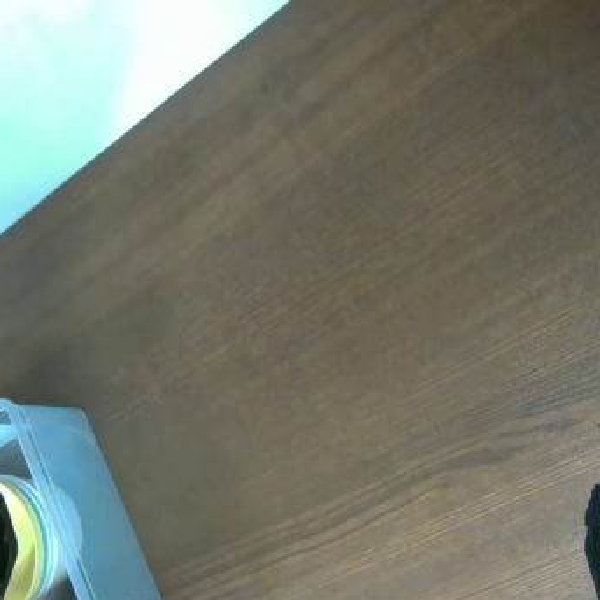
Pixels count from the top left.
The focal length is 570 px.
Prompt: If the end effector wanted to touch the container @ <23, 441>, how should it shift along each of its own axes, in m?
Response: 0.206 m left, 0.202 m down and 0.286 m forward.

